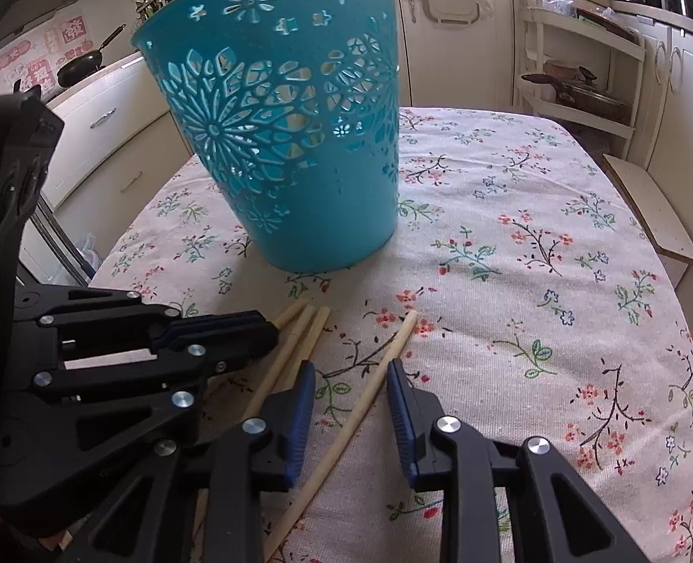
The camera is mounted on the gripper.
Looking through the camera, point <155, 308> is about 11.5 centimeters away.
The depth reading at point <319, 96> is 9.5 centimeters.
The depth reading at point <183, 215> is 24.9 centimeters.
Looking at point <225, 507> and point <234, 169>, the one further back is point <234, 169>.
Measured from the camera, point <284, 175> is 12.0 centimeters away.
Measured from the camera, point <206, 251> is 21.1 centimeters away.
